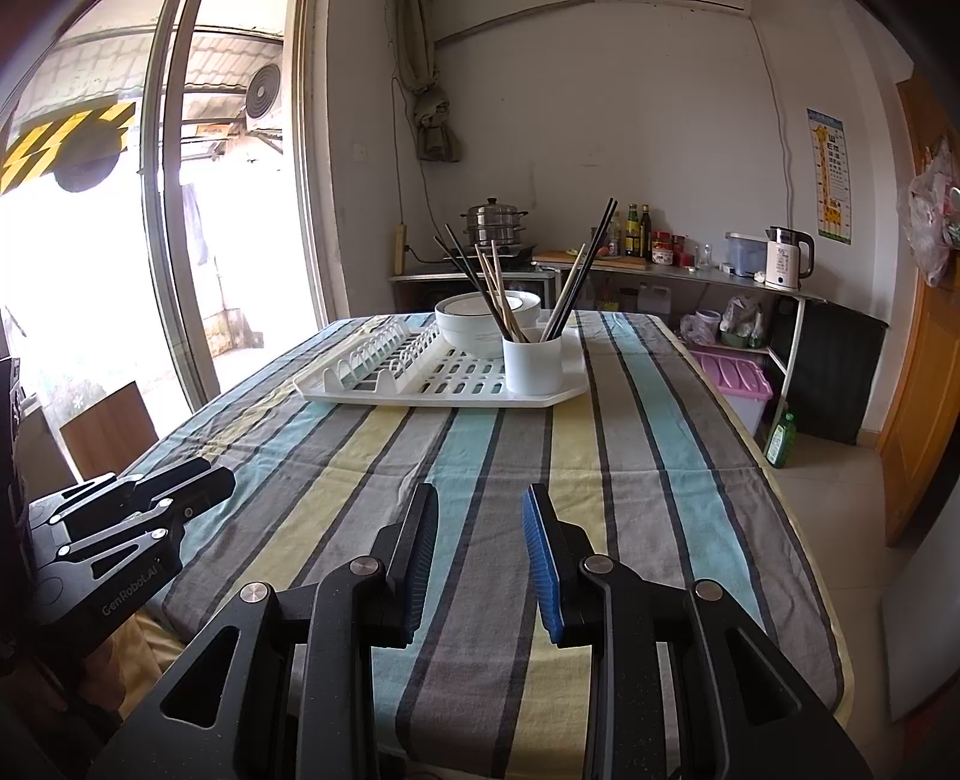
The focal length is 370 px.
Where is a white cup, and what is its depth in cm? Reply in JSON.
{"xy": [531, 366], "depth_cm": 39.1}
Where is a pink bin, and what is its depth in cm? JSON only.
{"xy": [738, 377], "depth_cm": 123.6}
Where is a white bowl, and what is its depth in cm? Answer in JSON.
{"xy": [468, 326], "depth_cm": 47.6}
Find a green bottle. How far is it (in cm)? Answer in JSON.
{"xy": [781, 440], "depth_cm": 113.1}
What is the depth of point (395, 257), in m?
1.551
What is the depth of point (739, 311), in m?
1.288
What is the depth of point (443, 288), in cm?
166.2
